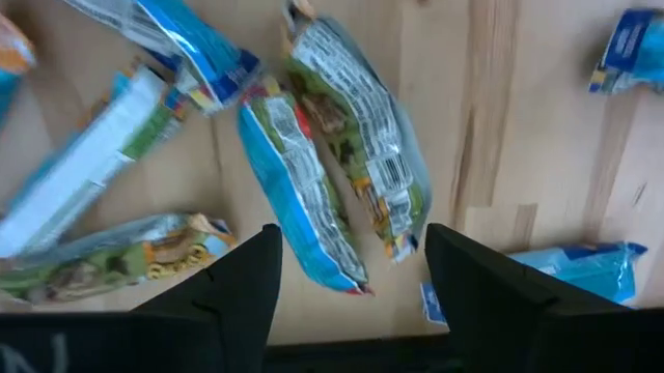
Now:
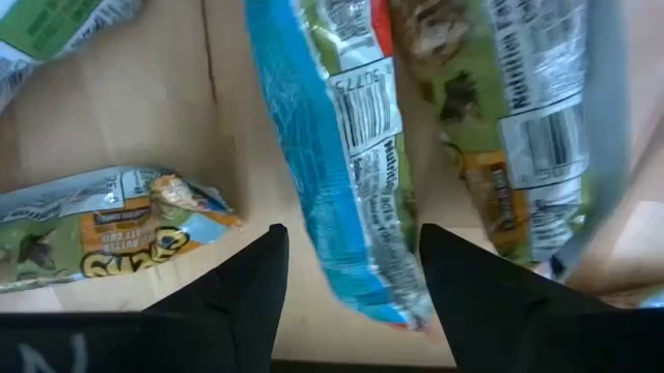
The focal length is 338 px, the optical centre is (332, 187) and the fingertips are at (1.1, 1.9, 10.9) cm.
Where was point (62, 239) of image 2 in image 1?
[133, 257]
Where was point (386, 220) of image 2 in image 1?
[329, 224]
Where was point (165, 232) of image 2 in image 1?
[195, 247]
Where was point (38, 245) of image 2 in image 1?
[119, 261]
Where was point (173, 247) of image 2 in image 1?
[199, 256]
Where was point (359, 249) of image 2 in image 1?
[313, 241]
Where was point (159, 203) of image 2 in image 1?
[190, 230]
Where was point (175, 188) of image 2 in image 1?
[199, 220]
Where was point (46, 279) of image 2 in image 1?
[122, 282]
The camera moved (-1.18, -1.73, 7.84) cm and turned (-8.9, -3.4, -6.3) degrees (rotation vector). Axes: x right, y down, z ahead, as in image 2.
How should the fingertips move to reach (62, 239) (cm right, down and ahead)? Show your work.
Match in image 1: (133, 257)
Lens distortion: small
With the camera's turn undone = (133, 257) rotated by (8.9, 3.4, 6.3) degrees = (158, 182)
Disparity in x = 158 − 62 = 96 px
Pixels from centre = 158 − 332 = -174 px
Depth = (focal length × move right − pixels from centre × move ahead) / disparity = (338 × (-1.18) − (-174) × 7.84) / 96 = (-398.84 − (-1364.16)) / 96 = 965.32 / 96 = 10.1 cm
Right of the camera = (x − centre x) × depth / focal length = (62 − 332) × 10.1 / 338 = -8.1 cm
Down from the camera = (y − centre y) × depth / focal length = (239 − 187) × 10.1 / 338 = 1.6 cm
Offset = (right, down, depth) − fingertips = (-8.1, 1.6, 10.1) − (1.1, 1.9, 10.9) = (-9.2, -0.3, -0.8) cm
If I closed now, would that point be between the fingertips? no
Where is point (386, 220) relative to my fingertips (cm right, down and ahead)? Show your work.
Match in image 1: (329, 224)
Lens distortion: small
With the camera's turn undone = (329, 224) rotated by (8.9, 3.4, 6.3) degrees = (348, 172)
Disparity in y = 172 − 220 = -48 px
Pixels from centre = 172 − 187 = -15 px
Depth = (focal length × move down − pixels from centre × move ahead) / disparity = (338 × (-1.73) − (-15) × 7.84) / (-48) = (-584.74 − (-117.6)) / (-48) = -467.14 / (-48) = 9.7 cm
Right of the camera = (x − centre x) × depth / focal length = (386 − 332) × 9.7 / 338 = 1.5 cm
Down from the camera = (y − centre y) × depth / focal length = (220 − 187) × 9.7 / 338 = 0.9 cm
Offset = (right, down, depth) − fingertips = (1.5, 0.9, 9.7) − (1.1, 1.9, 10.9) = (0.4, -1.0, -1.2) cm
If I closed now, would that point be between the fingertips? maybe
